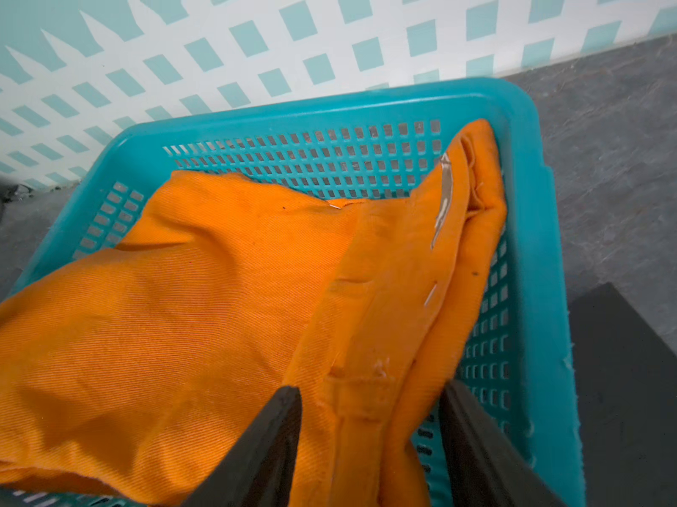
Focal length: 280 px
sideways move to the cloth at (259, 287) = left by 9.1 centimetres
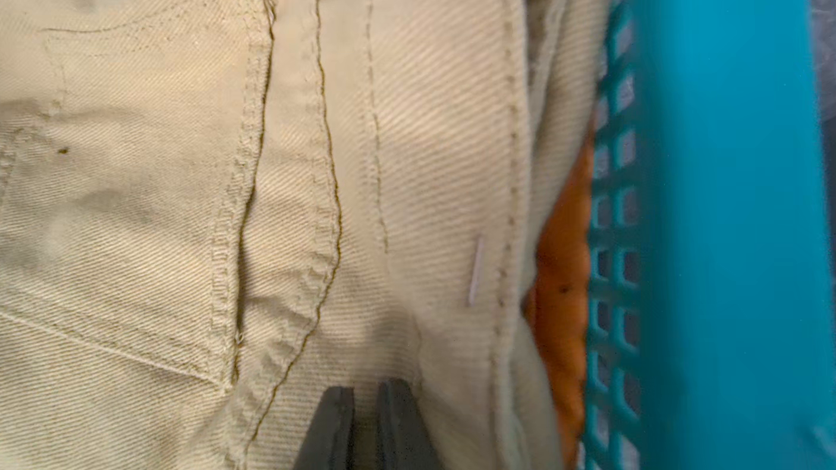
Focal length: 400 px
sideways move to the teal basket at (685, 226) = right by 4.7 centimetres
